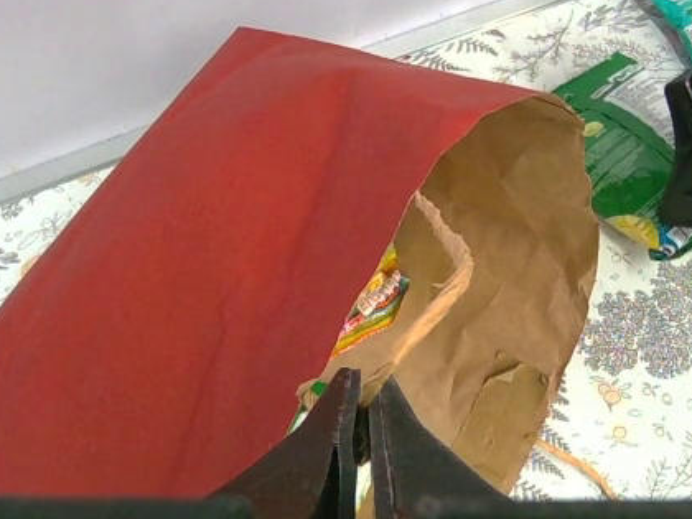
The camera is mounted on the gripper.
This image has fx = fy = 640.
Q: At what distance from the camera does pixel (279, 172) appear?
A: Roughly 26.6 centimeters
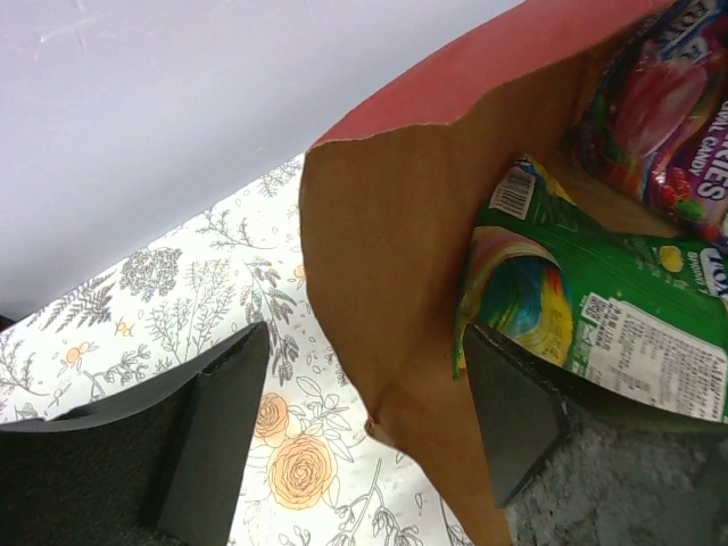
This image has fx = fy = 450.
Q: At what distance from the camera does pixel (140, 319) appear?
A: Roughly 34.4 centimeters
